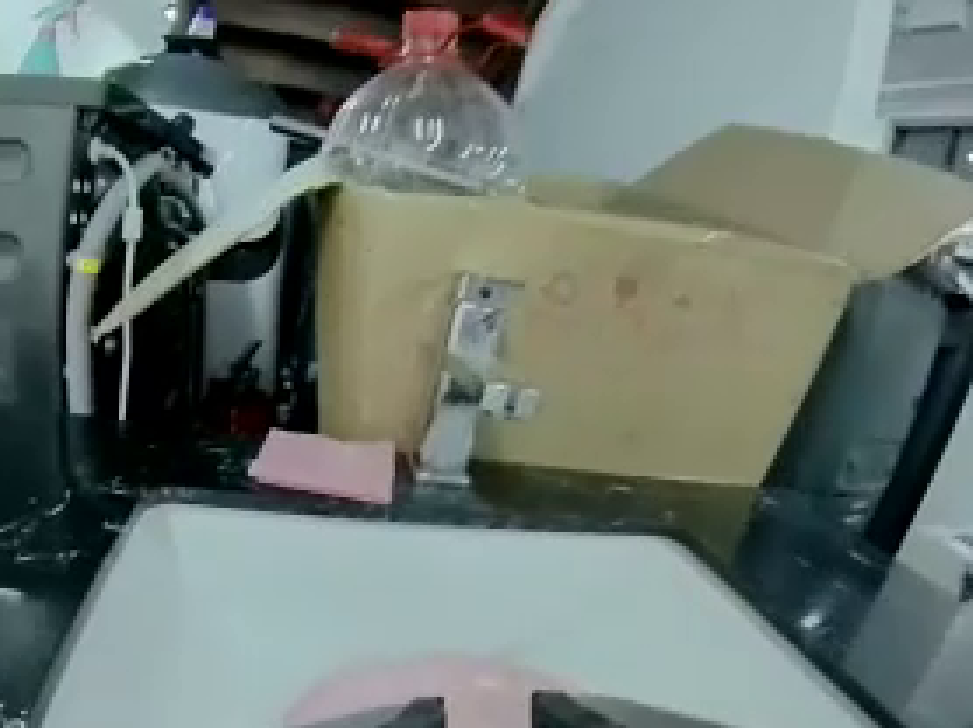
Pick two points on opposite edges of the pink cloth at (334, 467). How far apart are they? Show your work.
Actual size ≈ 10.8 cm
Edges: (258, 458), (393, 475)
Size in pixels = √((393 − 258)² + (475 − 458)²) = 136 px
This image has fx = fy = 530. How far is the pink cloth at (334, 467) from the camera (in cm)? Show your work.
Distance from the camera = focal length × actual size ÷ size in pixels = 530 × 10.8 ÷ 136 = 42.1 cm
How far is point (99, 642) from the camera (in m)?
0.208
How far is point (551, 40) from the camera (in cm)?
181.0
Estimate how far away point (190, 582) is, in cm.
28.5
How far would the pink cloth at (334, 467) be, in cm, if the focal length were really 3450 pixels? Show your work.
Distance from the camera = focal length × actual size ÷ size in pixels = 3450 × 10.8 ÷ 136 = 274.0 cm
